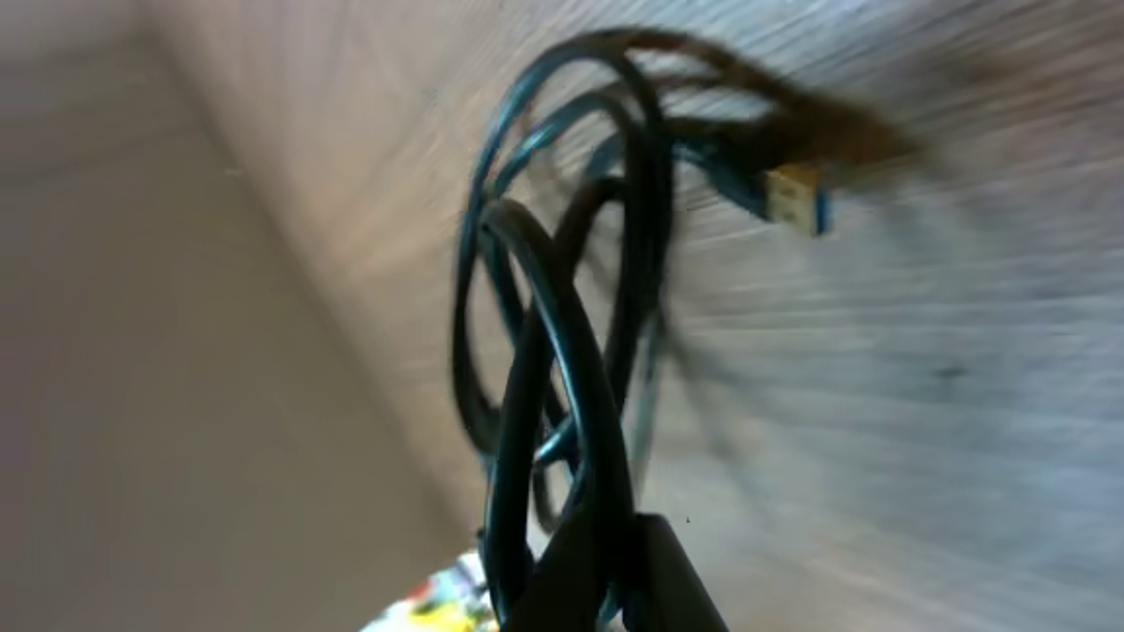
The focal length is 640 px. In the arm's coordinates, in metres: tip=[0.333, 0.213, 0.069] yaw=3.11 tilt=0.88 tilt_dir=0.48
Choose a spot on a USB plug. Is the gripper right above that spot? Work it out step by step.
USB plug: pixel (793, 199)
Going straight down, the gripper lands at: (893, 290)
Error right in the image ≈ -0.024 m
Error up in the image ≈ 0.013 m
Image right, in the arm's axes = (cos(yaw), sin(yaw)) = (cos(3.11), sin(3.11)) = (-1.000, 0.032)
Image up, in the arm's axes = (-sin(yaw), cos(yaw)) = (-0.032, -1.000)
Move = error right · image right + error up · image up = -0.024 · (-1.000, 0.032) + 0.013 · (-0.032, -1.000) = (0.024, -0.014) m
New position = tip + move = (0.333, 0.213) + (0.024, -0.014) = (0.357, 0.199) m
Length of the move = √(0.024² + (-0.014)²) = 0.028 m
Lined up (within 0.02 m)? 0.028 ≥ 0.02, so no
